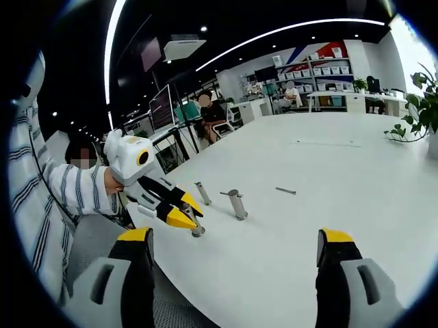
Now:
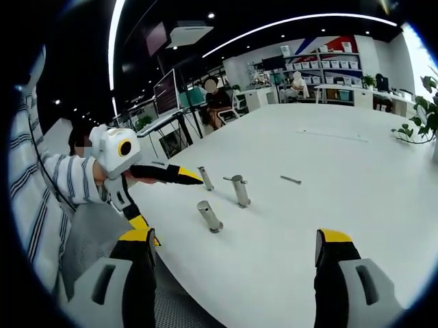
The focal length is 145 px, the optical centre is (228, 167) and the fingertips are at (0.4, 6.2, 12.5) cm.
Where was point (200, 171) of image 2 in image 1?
[197, 186]
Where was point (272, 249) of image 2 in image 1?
[270, 257]
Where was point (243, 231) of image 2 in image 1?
[241, 242]
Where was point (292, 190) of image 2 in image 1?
[287, 200]
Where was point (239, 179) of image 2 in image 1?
[236, 193]
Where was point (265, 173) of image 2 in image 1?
[261, 185]
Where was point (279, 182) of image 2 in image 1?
[275, 194]
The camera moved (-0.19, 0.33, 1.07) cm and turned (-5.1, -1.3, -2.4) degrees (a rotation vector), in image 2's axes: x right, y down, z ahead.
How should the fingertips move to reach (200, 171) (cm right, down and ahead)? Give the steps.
In image 1: (197, 186)
Lens distortion: small
Without the rotation = (197, 186) rotated by (5.1, 1.3, 2.4) degrees = (200, 172)
Parallax in y = 172 - 171 = 1 px, too small to triangulate
Depth ≈ 32.2 cm
Right of the camera ≈ -6.4 cm
Down from the camera ≈ 0.9 cm
Offset = (right, down, depth) - fingertips = (-6.4, 0.9, 32.2) - (0.4, 6.2, 12.5) = (-6.8, -5.3, 19.7) cm
If I closed now, would that point be between the fingertips? no
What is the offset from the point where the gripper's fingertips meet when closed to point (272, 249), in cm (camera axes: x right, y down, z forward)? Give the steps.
In image 1: (270, 257)
Lens distortion: too large to triangulate
Depth ≈ 18.4 cm
Right of the camera ≈ 6.5 cm
Down from the camera ≈ 12.2 cm
Offset = (right, down, depth) - fingertips = (6.5, 12.2, 18.4) - (0.4, 6.2, 12.5) = (6.1, 6.0, 5.9) cm
If I closed now, would that point be between the fingertips? no
